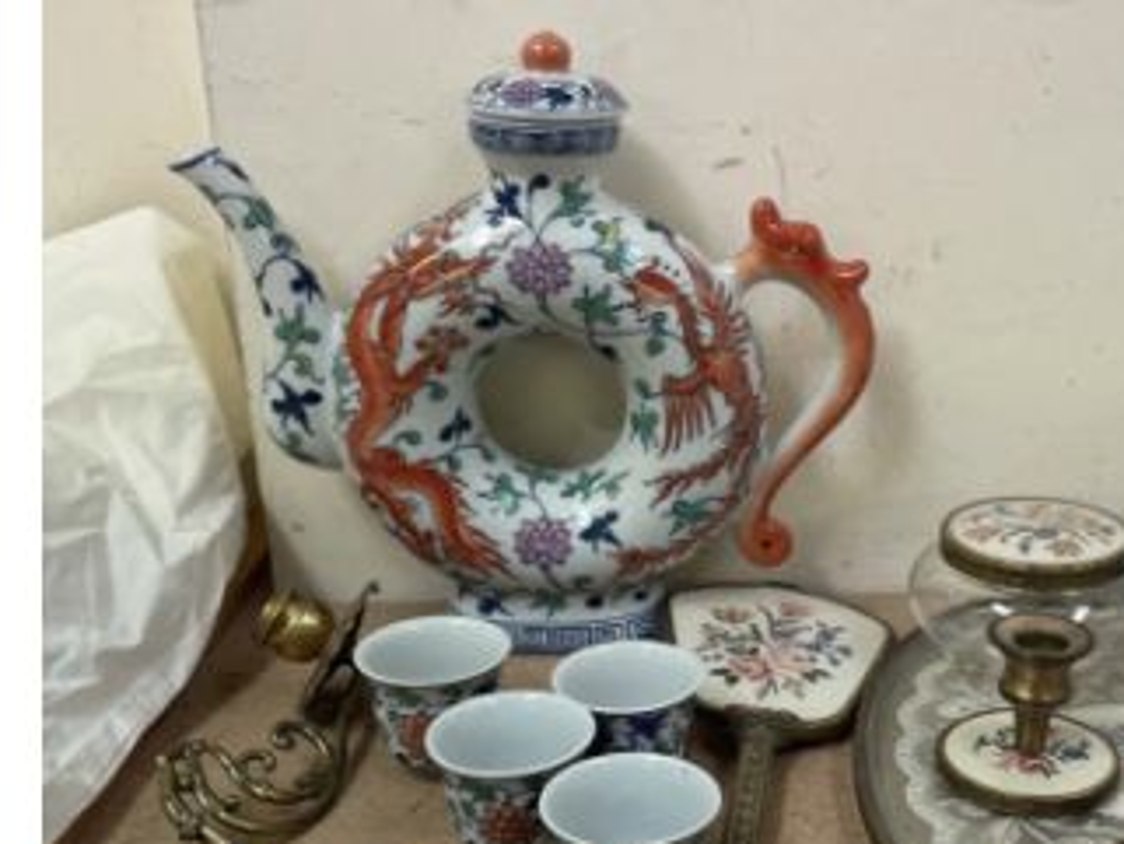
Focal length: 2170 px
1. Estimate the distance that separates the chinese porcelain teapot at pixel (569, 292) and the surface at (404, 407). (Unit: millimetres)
83 mm
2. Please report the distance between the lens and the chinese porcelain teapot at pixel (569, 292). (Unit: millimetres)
857 mm
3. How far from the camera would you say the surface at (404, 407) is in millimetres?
876 mm
